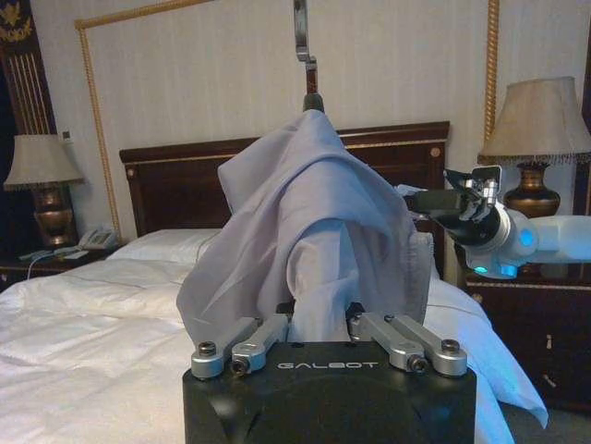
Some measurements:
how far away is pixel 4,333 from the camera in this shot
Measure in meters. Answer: Its depth is about 1.204 m.
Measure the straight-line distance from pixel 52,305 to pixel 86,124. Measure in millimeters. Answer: 1511 mm or so.
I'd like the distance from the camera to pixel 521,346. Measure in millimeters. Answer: It's roughly 1417 mm from the lens.
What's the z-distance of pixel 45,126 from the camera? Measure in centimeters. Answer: Somewhere near 251.5 cm.
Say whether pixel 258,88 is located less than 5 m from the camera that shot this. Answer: Yes.
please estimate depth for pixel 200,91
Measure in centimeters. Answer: 214.5 cm, roughly.
